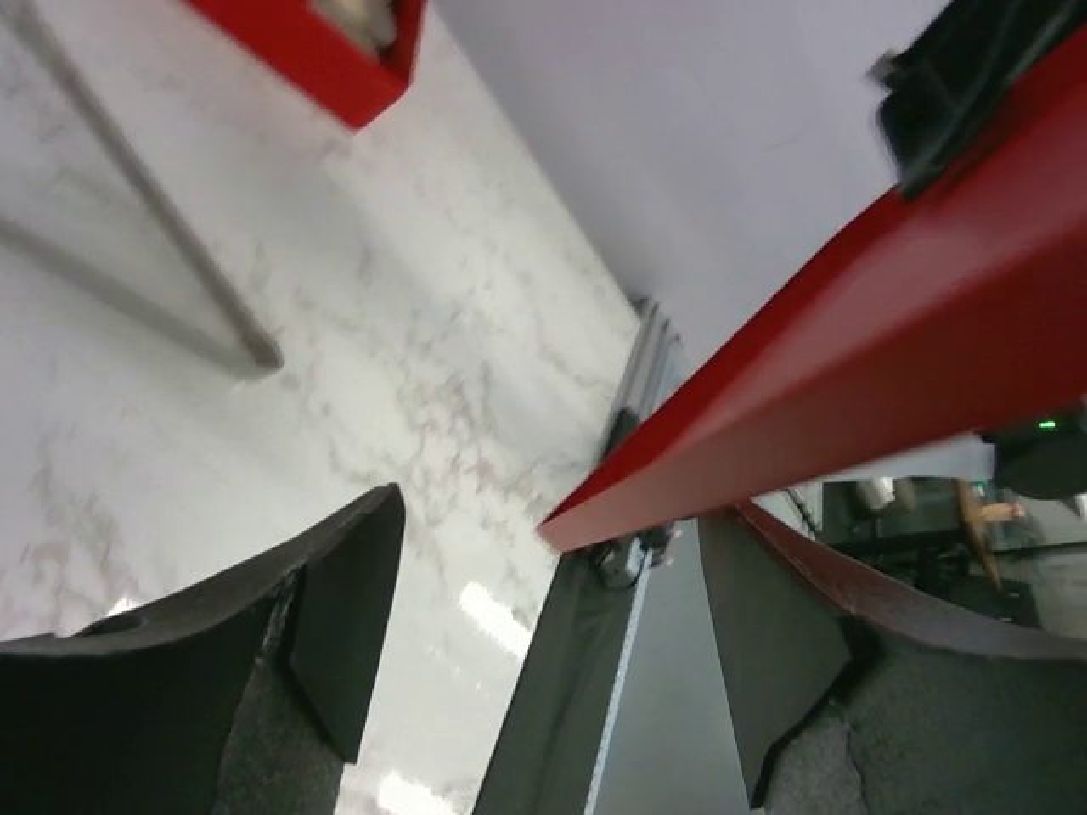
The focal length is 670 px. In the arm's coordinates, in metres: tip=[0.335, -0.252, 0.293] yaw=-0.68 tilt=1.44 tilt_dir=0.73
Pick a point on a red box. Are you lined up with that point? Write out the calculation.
Red box: pixel (303, 46)
Where the gripper would land, going straight down: (107, 633)
Gap right in the picture ≈ -0.002 m
Gap up in the picture ≈ 0.387 m
Picture right, in the arm's axes = (cos(yaw), sin(yaw)) = (cos(-0.68), sin(-0.68)) = (0.778, -0.629)
Picture up, in the arm's axes = (-sin(yaw), cos(yaw)) = (0.629, 0.778)
Move = gap right × picture right + gap up × picture up = -0.002 × (0.778, -0.629) + 0.387 × (0.629, 0.778) = (0.242, 0.302) m
New position = tip + move = (0.335, -0.252) + (0.242, 0.302) = (0.577, 0.050) m
Distance to move = √(0.242² + 0.302²) = 0.387 m
Lined up (within 0.02 m)? 0.387 ≥ 0.02, so no
